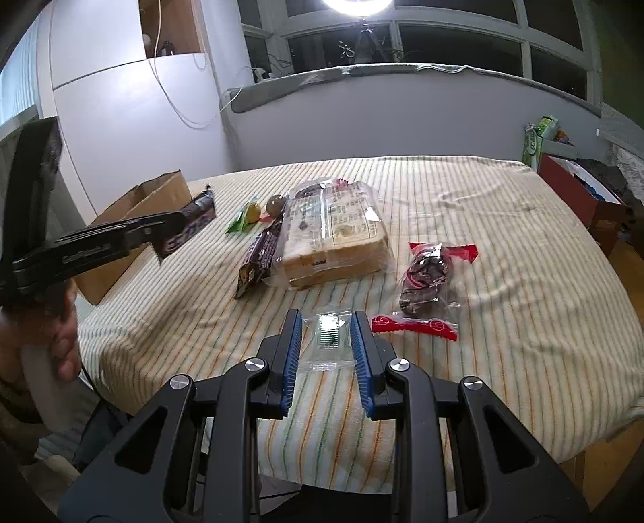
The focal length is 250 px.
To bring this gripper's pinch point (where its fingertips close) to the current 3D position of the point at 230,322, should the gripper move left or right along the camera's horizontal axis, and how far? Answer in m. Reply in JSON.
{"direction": "left", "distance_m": 0.071}

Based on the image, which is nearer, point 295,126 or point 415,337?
point 415,337

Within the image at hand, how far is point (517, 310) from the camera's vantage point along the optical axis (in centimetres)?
13.3

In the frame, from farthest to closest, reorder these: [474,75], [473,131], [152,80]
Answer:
[473,131] > [474,75] > [152,80]

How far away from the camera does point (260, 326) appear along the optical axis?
168mm

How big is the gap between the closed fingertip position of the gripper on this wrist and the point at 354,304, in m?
0.05

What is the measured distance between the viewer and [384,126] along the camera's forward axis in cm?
70.5

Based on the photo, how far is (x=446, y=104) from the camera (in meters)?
0.60

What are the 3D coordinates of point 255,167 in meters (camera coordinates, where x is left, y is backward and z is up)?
(0.260, -0.892, 0.341)

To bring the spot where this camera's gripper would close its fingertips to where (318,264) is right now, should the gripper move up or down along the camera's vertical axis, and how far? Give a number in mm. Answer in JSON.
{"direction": "up", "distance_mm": 30}

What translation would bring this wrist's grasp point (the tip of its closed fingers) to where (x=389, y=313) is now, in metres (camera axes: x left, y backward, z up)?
(-0.043, -0.029, -0.002)

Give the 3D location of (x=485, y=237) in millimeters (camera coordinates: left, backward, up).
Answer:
(-152, -196, 17)

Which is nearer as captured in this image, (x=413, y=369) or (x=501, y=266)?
(x=413, y=369)

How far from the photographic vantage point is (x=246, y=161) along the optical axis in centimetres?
88.3

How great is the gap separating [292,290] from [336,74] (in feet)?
2.38

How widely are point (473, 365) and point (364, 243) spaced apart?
0.11m

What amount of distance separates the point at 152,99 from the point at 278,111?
42.5cm

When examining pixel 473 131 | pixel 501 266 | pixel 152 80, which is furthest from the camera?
pixel 473 131

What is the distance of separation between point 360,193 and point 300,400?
0.17 meters

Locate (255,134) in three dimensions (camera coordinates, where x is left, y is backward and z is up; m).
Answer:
(0.245, -0.805, 0.438)

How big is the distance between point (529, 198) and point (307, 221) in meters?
0.28

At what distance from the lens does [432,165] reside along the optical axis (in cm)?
33.1

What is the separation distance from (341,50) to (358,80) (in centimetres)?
80.0

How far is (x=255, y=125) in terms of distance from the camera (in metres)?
0.78

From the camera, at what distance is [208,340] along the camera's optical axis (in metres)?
0.16

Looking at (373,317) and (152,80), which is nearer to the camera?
(373,317)

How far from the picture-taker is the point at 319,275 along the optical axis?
0.599 ft
